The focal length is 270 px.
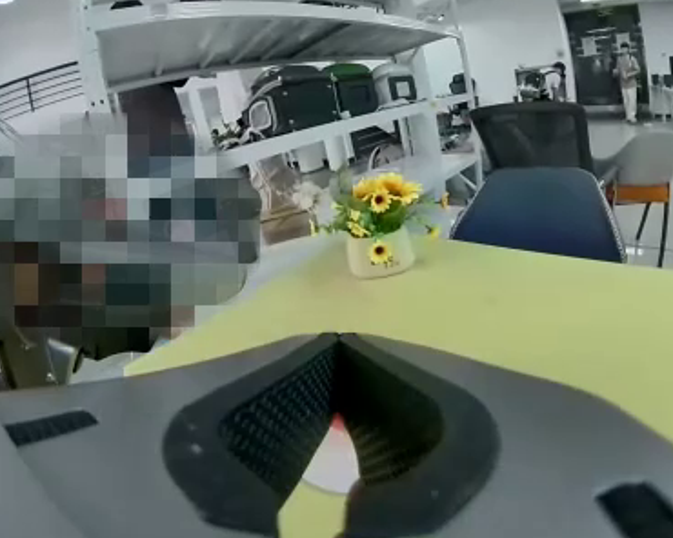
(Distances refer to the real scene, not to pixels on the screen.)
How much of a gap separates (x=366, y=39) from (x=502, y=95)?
14.451 ft

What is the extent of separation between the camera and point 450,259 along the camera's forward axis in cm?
48.2

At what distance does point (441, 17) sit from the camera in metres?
3.299

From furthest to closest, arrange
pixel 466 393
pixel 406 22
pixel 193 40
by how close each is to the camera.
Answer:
1. pixel 406 22
2. pixel 193 40
3. pixel 466 393

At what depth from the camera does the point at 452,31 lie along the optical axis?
120.5cm

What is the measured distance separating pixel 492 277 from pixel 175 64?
1.340m

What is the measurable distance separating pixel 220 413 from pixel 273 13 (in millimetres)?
980

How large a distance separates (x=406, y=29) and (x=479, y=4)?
14.875ft

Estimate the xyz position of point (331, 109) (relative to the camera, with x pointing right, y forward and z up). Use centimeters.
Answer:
(-1.7, 91.5, 59.3)

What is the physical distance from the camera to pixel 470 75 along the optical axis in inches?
55.20

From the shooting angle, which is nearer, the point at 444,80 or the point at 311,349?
the point at 311,349

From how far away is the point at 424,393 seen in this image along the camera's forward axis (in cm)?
7.2

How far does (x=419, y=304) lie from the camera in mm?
411

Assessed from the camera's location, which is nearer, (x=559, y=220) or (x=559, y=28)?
(x=559, y=220)

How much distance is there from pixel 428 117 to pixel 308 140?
1592 millimetres

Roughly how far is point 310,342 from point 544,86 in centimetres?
510.2

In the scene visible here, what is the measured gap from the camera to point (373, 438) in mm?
96

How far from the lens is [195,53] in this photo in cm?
79.8

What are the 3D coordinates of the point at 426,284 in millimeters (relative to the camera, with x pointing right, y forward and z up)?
(146, 445, -28)

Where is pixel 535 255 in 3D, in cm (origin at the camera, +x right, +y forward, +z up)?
(34.0, 41.6, 0.9)

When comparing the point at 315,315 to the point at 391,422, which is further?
the point at 315,315

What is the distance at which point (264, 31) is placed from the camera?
2.504 ft

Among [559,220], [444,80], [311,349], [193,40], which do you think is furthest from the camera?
[444,80]
